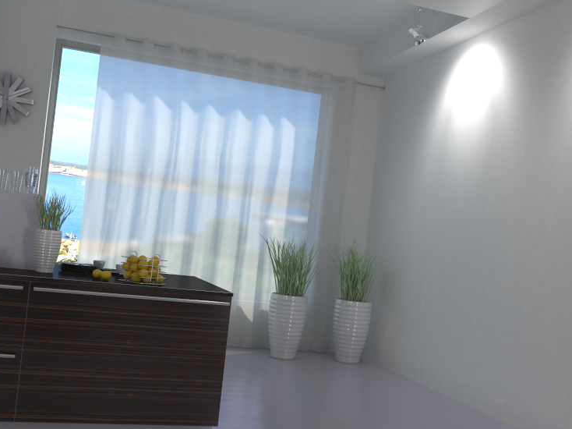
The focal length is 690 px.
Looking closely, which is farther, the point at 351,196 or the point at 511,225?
the point at 351,196

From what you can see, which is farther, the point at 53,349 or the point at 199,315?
the point at 199,315

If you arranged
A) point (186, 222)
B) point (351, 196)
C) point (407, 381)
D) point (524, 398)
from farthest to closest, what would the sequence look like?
point (351, 196), point (186, 222), point (407, 381), point (524, 398)

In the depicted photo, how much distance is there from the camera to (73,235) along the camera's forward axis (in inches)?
281

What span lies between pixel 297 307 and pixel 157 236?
1635 millimetres

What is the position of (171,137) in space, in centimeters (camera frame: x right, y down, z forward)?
(-120, -80, 722)

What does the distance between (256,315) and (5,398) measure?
4.09 meters

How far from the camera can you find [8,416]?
358 cm

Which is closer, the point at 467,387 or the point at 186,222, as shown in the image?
the point at 467,387

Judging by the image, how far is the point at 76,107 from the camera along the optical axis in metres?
7.17

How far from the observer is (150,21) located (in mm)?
7278

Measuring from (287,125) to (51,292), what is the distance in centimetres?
446

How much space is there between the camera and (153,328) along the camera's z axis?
12.5 feet

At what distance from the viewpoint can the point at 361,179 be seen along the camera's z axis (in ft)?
26.2

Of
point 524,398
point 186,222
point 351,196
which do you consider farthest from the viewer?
point 351,196

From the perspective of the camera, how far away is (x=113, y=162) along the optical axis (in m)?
7.07

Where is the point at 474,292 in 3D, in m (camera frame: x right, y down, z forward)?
(1.58, 0.65, 5.77)

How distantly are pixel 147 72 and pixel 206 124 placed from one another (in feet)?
2.62

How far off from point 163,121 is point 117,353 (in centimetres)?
391

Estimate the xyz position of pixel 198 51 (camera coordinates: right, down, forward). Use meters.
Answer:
(-0.92, -1.71, 7.32)

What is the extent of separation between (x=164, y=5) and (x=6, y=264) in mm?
4068

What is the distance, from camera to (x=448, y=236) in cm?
627

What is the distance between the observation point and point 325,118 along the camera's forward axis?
25.4ft
